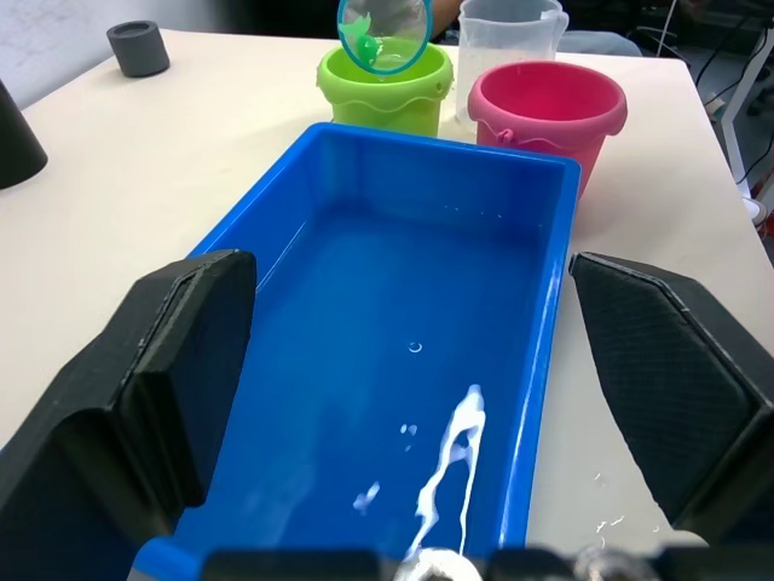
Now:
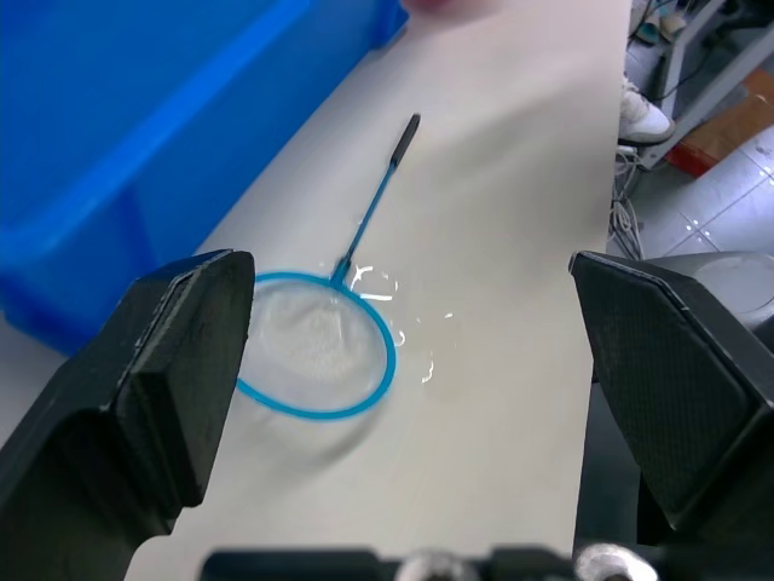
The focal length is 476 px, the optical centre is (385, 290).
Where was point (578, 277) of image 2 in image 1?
on the gripper
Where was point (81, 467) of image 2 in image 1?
on the gripper
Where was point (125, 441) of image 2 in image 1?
on the gripper
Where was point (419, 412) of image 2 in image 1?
out of view
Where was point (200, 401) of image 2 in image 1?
on the gripper
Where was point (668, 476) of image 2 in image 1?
on the gripper
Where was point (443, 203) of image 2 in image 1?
hidden
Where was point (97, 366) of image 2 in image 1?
on the gripper
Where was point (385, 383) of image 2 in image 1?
out of view
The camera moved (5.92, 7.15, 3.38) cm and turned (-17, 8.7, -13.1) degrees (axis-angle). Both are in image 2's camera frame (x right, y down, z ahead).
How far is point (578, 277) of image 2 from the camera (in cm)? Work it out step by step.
In image 1: it moves with the camera, so can't triangulate
Depth by eye ≈ 9.6 cm
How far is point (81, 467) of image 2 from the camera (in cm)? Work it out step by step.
In image 1: it moves with the camera, so can't triangulate
Depth by eye ≈ 5.4 cm
